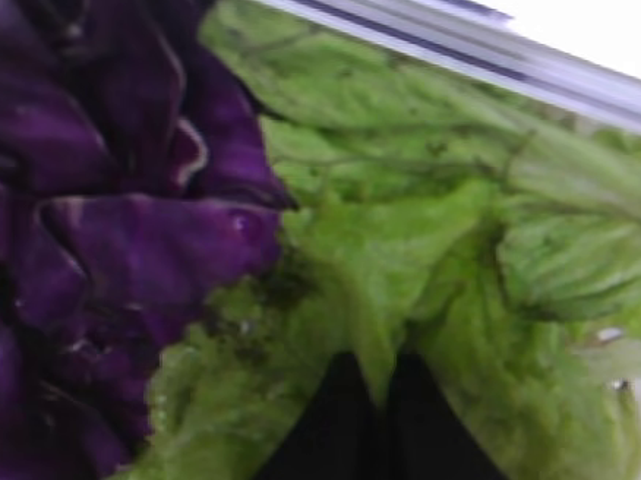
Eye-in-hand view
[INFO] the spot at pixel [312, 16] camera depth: 9.6 centimetres.
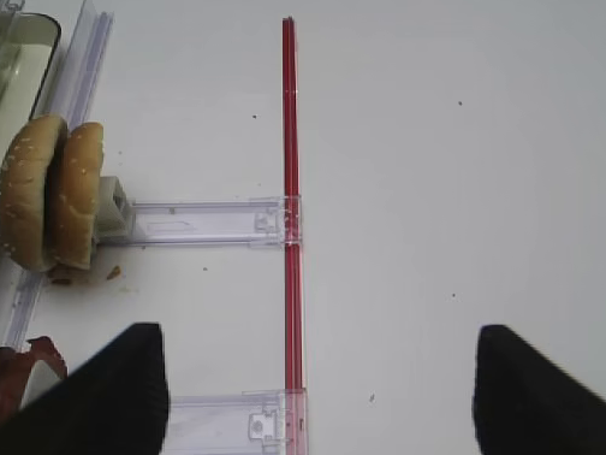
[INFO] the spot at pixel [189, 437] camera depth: 32.7 centimetres.
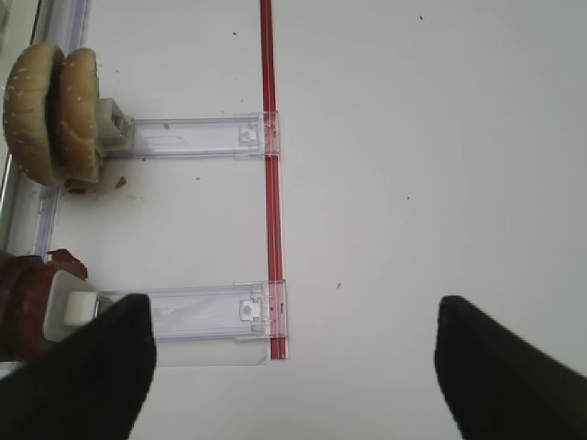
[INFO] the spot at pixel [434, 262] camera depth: 32.5 centimetres.
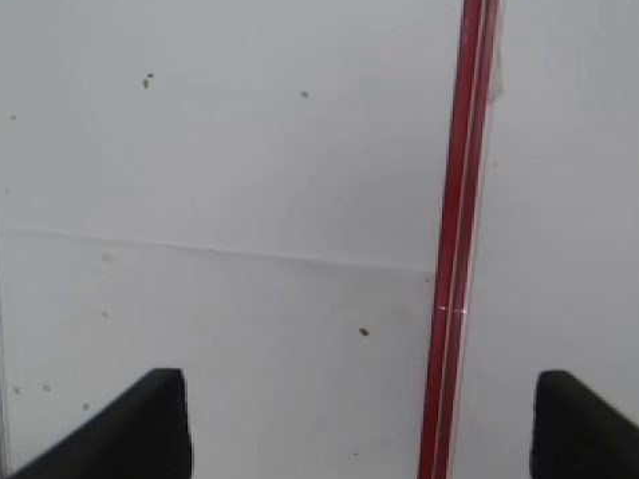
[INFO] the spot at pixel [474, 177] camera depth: 21.0 centimetres.
